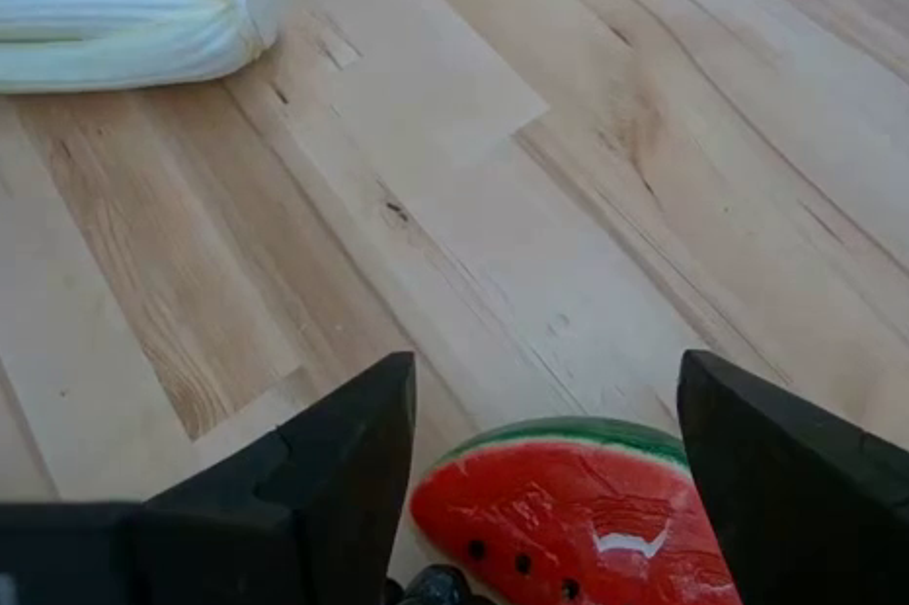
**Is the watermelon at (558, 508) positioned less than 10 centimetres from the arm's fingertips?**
yes

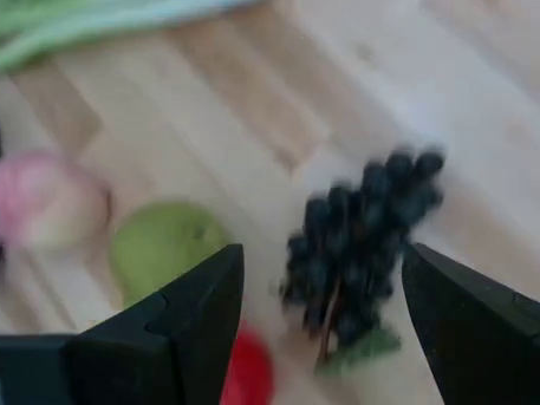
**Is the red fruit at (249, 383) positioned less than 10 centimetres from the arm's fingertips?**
no

